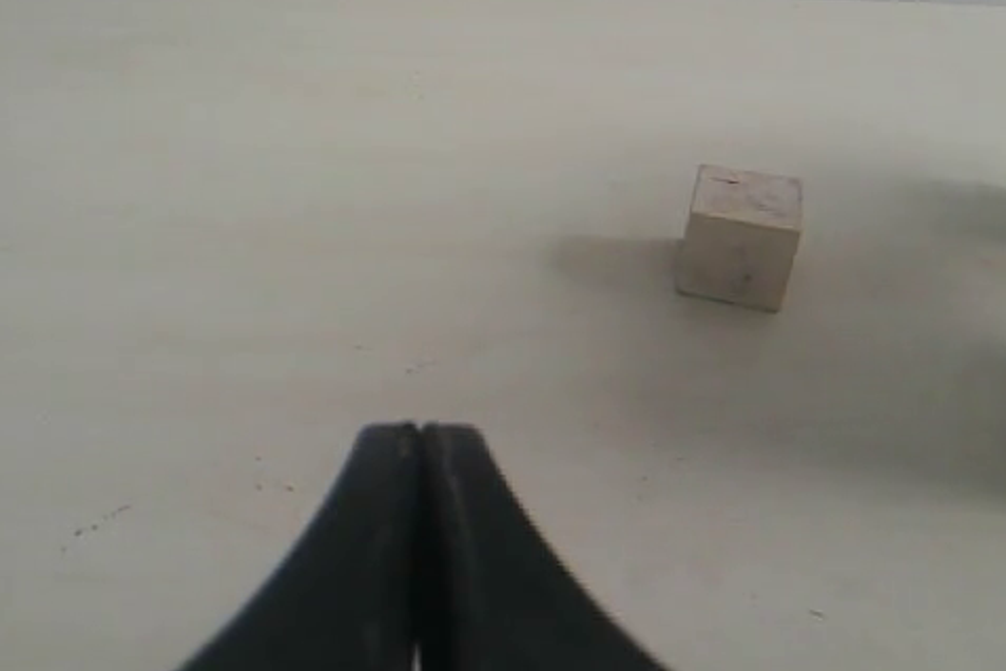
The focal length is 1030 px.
- Measure the width of the small cube at (743, 231) from the image.
- 40mm
